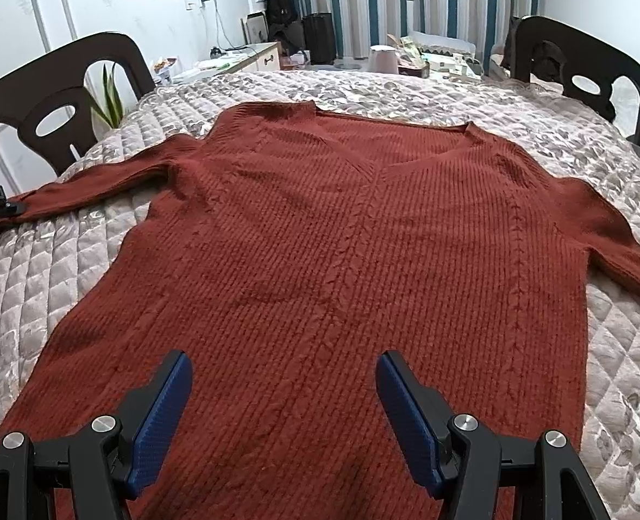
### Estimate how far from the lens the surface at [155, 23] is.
I'd estimate 1.523 m.

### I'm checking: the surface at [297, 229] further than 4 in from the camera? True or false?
True.

